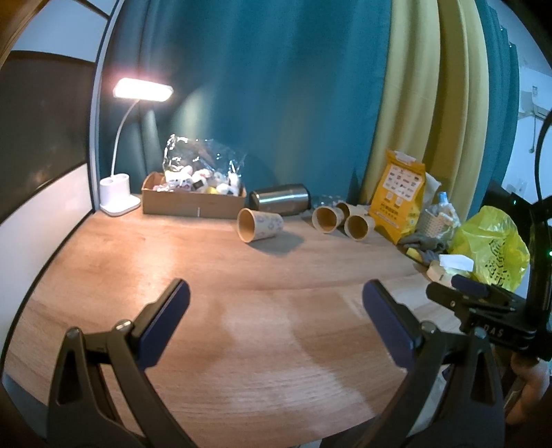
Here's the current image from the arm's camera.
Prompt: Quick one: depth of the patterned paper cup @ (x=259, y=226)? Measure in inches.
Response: The depth is 16.7 inches.

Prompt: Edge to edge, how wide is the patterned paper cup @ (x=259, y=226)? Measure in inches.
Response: About 2.4 inches.

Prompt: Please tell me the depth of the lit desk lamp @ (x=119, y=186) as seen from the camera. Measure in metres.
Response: 0.422 metres or so.

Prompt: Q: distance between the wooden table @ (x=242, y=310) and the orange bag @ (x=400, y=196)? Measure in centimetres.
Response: Around 53.5 centimetres, point to point.

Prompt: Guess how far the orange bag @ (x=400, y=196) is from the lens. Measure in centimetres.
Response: I'd estimate 54.6 centimetres.

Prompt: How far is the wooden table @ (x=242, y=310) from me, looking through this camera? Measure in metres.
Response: Looks like 0.288 metres.

